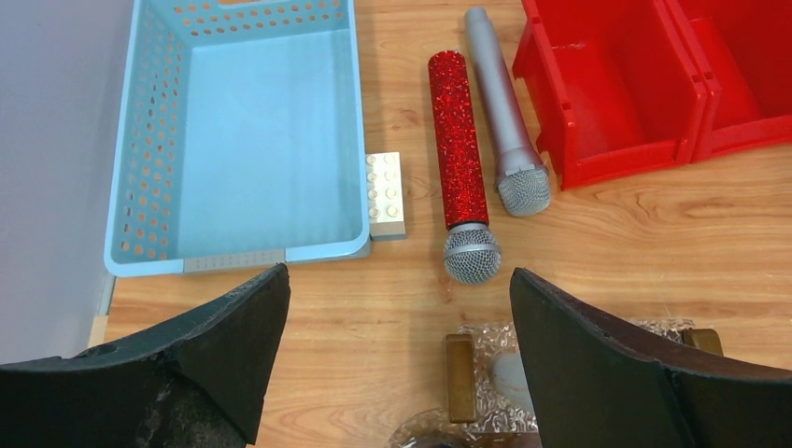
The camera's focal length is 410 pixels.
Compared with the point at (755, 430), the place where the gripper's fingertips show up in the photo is higher.
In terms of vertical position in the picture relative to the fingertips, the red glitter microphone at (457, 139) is further up.
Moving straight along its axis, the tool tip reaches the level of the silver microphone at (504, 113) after 24.4 cm.
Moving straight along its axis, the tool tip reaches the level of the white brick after 15.8 cm.
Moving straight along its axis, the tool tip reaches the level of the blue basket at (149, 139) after 22.0 cm.
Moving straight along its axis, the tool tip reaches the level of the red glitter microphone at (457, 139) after 21.9 cm.
